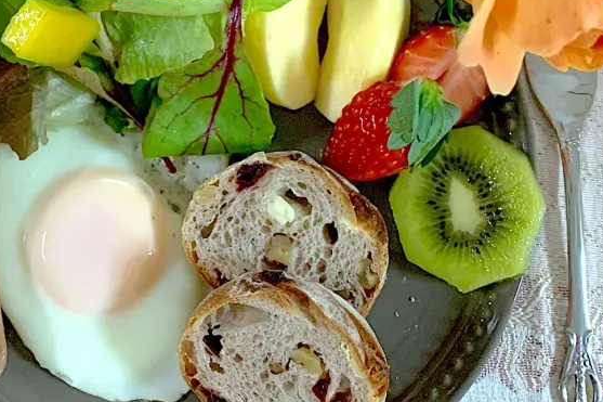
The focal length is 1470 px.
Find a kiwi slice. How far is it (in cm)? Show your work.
Position in the image: (470, 210)
Endpoints: (446, 282), (494, 137)
Span in the image = sqrt((494 - 446)^2 + (282 - 137)^2) = 153 px
Real span ≈ 5.2 cm
Depth = focal length * real span / span in the image = 1470 * 5.2 / 153 = 50.0 cm
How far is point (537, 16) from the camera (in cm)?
32.6
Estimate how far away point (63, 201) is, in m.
0.513
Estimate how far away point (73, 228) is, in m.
0.510
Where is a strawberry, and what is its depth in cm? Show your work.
Position in the image: (389, 129)
Endpoints: (324, 163), (446, 101)
Span in the image = sqrt((446 - 324)^2 + (163 - 101)^2) = 137 px
Real span ≈ 4.5 cm
Depth = focal length * real span / span in the image = 1470 * 4.5 / 137 = 48.3 cm
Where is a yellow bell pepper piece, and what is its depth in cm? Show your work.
Position in the image: (50, 33)
Endpoints: (4, 31), (96, 34)
Span in the image = sqrt((96 - 4)^2 + (34 - 31)^2) = 92 px
Real span ≈ 3.0 cm
Depth = focal length * real span / span in the image = 1470 * 3.0 / 92 = 47.9 cm
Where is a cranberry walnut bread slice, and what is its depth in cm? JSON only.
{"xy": [289, 374], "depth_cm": 48.6}
